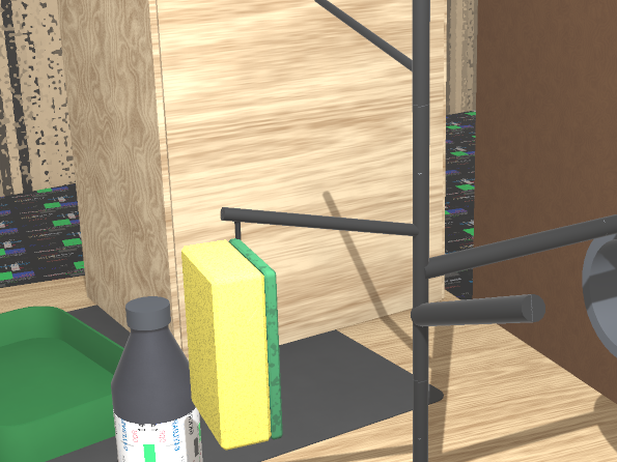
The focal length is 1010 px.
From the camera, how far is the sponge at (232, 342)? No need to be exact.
0.49 m
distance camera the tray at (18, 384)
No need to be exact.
0.99 m
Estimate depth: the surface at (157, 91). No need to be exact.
0.93 m
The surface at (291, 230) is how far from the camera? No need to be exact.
1.04 m
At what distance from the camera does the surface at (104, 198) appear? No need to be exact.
1.10 m
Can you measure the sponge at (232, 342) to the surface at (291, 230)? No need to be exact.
0.55 m
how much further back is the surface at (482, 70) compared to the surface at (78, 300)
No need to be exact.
0.21 m
